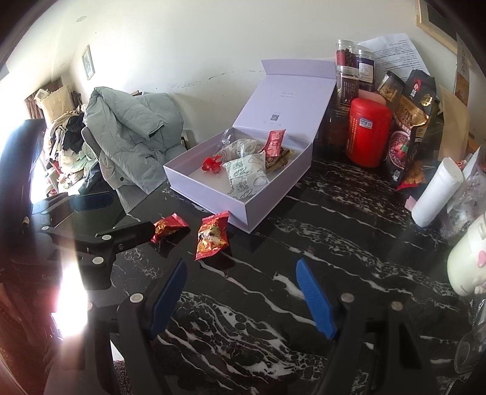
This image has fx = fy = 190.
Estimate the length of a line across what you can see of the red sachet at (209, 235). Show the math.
Actual span ~ 4.3 cm
Edges: (197, 235), (226, 235)
Span in pixels = 226 - 197 = 29 px
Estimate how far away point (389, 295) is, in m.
0.17
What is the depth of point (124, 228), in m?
0.12
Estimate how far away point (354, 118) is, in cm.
31.7
